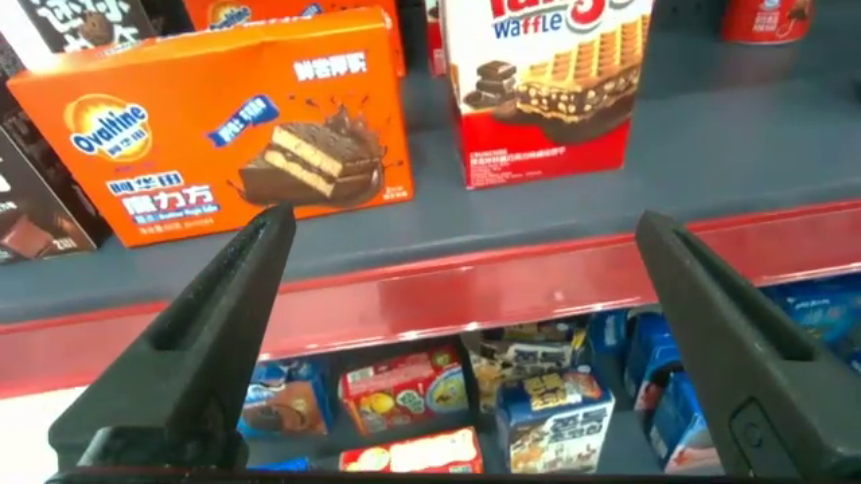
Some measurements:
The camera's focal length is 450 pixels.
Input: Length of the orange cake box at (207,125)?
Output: ~169mm
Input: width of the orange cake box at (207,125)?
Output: ~103mm
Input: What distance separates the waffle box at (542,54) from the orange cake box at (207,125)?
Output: ~168mm
